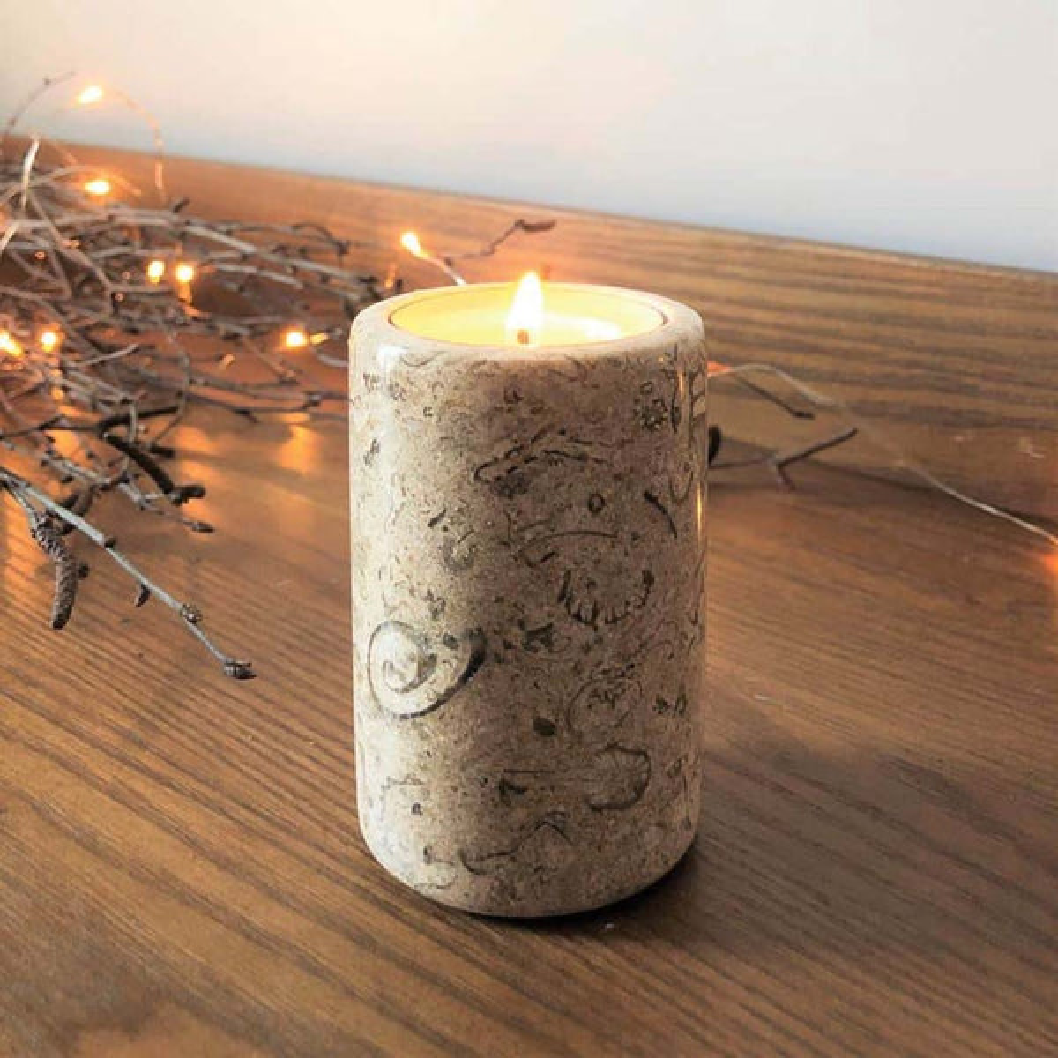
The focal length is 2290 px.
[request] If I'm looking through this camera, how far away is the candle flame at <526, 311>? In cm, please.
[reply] 34.6
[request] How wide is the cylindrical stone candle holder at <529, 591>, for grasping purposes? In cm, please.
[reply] 5.0
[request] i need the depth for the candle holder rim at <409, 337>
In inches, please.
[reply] 12.8
